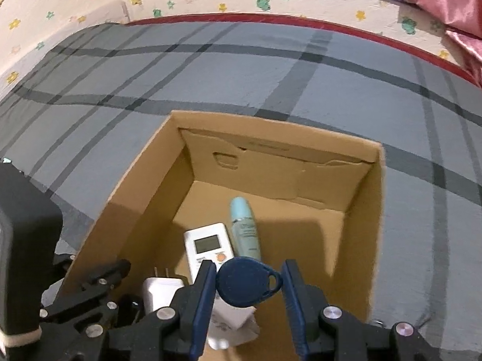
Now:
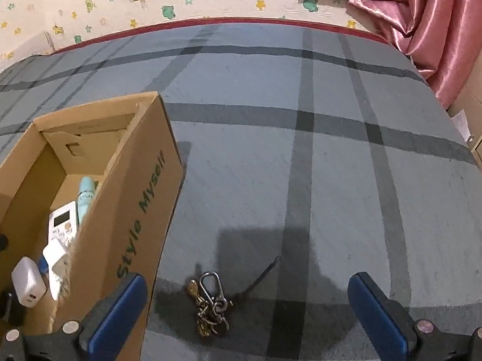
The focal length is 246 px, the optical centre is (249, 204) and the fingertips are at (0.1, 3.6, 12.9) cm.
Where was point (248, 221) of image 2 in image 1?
[407, 273]
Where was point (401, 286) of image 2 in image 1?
out of view
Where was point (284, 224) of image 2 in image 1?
[432, 279]
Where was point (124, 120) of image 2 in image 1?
[327, 157]
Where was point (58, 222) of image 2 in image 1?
[203, 248]
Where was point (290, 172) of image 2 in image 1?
[433, 229]
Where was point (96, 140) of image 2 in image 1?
[265, 161]
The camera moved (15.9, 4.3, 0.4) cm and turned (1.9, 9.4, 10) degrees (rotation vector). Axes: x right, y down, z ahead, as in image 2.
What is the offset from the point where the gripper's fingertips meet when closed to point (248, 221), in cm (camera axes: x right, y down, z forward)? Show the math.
In image 1: (407, 273)
Lens distortion: too large to triangulate
Estimated depth ≈ 25.9 cm
Right of the camera = (x - centre x) × depth / focal length = (248 - 249) × 25.9 / 246 = -0.1 cm
Down from the camera = (y - centre y) × depth / focal length = (221 - 204) × 25.9 / 246 = 1.8 cm
From the fingertips = (right, down, depth) - fingertips = (-0.1, 1.8, 25.9) - (0.1, 3.6, 12.9) = (-0.2, -1.8, 13.0) cm
Between the fingers? no
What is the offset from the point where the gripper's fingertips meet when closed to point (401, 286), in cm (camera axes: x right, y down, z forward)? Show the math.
In image 1: out of view, so can't triangulate
Estimated depth ≈ 20.5 cm
Right of the camera ≈ 15.5 cm
Down from the camera ≈ 8.3 cm
From the fingertips = (right, down, depth) - fingertips = (15.5, 8.3, 20.5) - (0.1, 3.6, 12.9) = (15.4, 4.7, 7.6) cm
Between the fingers? no
